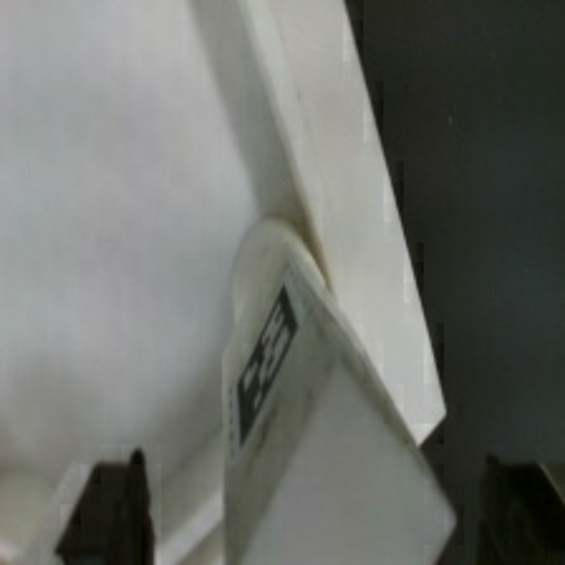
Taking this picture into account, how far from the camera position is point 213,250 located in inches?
6.20

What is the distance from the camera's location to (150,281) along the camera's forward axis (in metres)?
0.155

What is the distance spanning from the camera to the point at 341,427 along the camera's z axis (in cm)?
6.7

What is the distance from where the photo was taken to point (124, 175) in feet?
0.484

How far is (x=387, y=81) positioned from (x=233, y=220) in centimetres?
7.0

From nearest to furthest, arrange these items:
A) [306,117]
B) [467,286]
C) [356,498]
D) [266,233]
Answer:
1. [356,498]
2. [306,117]
3. [266,233]
4. [467,286]

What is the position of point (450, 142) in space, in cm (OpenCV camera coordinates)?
(7.0, -3.3, 17.2)

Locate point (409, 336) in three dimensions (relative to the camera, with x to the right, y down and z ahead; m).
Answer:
(0.046, 0.012, 0.150)

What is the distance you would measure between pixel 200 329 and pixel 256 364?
0.216ft

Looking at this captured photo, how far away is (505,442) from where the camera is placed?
0.201 metres

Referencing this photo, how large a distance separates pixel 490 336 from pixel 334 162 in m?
0.105

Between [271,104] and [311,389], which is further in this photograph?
[271,104]

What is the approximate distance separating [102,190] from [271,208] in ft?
0.206

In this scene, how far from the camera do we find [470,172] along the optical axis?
0.175 meters

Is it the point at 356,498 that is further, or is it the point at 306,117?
the point at 306,117

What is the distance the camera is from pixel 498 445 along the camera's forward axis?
200 mm

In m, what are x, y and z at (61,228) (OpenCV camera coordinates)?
(-0.082, -0.010, 0.146)

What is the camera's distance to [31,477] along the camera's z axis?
15.7cm

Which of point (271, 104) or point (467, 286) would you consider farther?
point (467, 286)

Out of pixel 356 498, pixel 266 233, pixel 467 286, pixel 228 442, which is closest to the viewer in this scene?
pixel 356 498

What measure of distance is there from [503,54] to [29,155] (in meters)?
0.188

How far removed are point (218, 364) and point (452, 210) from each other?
0.109 m

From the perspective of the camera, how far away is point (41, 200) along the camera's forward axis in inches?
5.66
